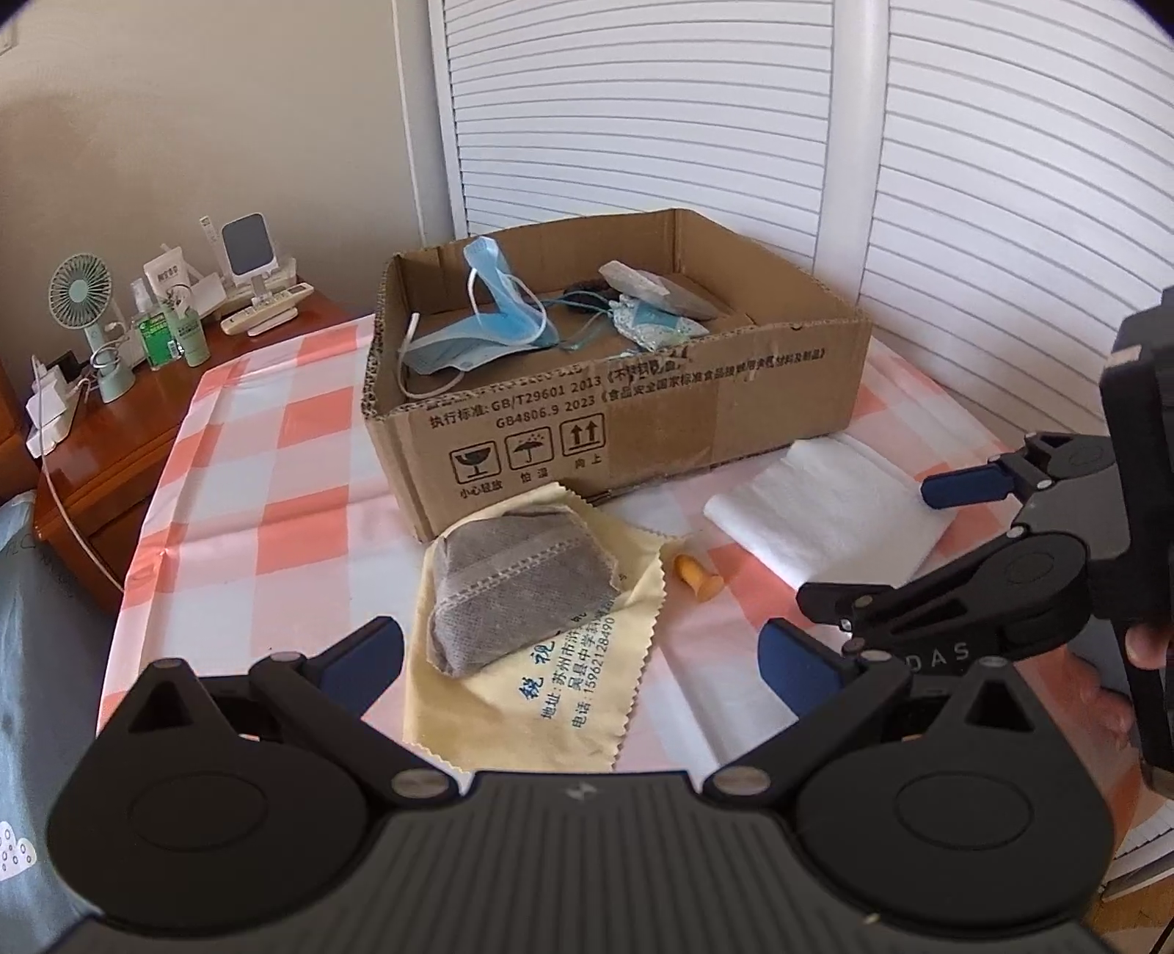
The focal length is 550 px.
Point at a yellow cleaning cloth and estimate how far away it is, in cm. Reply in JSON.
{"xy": [552, 707], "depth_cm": 19.8}
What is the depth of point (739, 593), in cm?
23.2
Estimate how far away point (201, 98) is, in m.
0.537
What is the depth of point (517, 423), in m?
0.228
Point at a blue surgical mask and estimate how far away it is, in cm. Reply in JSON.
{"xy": [470, 343], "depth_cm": 33.5}
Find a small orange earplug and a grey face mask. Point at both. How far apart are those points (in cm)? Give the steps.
Small orange earplug: at (706, 584), depth ≈ 22.9 cm
Grey face mask: at (515, 577), depth ≈ 21.7 cm
Gap across the image ≈ 8.1 cm
Depth gap = 22.9 - 21.7 = 1.2 cm
Total distance = √(gap across the image² + depth gap²) = √(8.1² + 1.2²) = 8.2 cm
